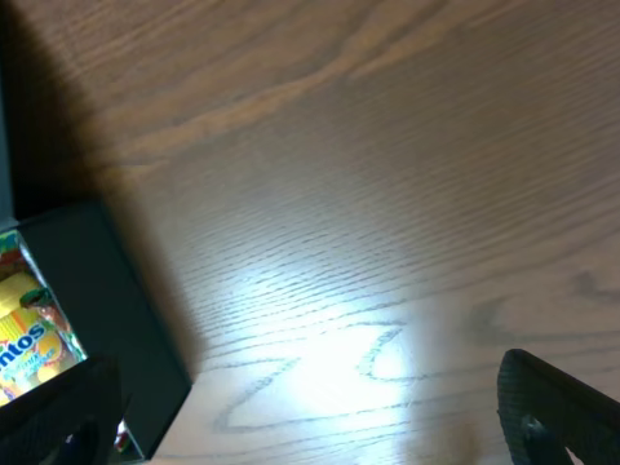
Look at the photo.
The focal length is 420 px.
### What depth does the camera see the spot at column 213, row 346 at? (Unit: inches) Format: JSON
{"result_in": 13.6}

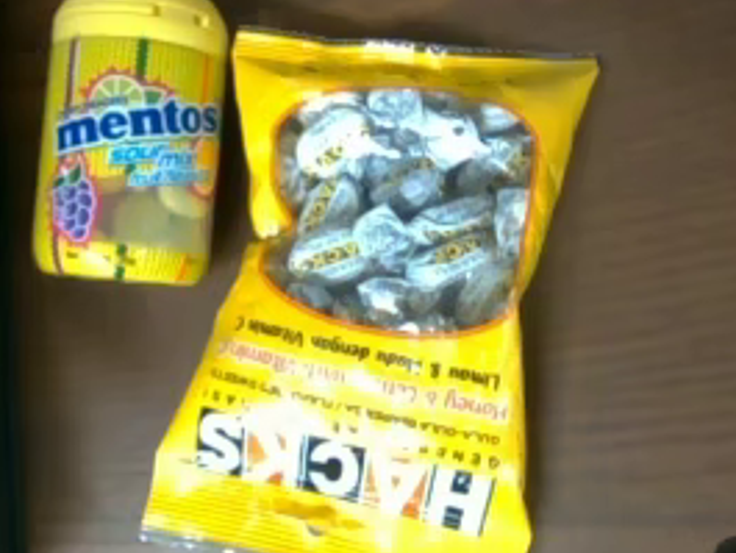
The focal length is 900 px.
### What depth does the camera see the spot at column 501, row 487 at? (Unit: inches) Format: JSON
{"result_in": 10.2}

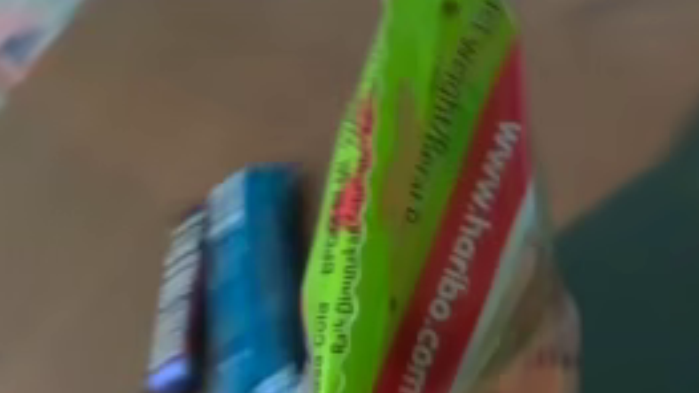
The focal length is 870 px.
### What depth does the camera see the spot at column 49, row 245 at? (Unit: inches) Format: JSON
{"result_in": 29.4}

